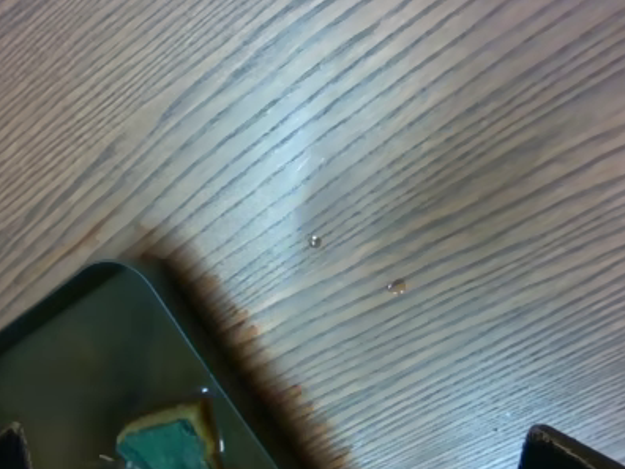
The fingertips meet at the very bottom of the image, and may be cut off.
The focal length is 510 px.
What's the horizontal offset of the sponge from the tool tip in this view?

left 0.057 m

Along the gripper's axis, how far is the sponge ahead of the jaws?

0.142 m

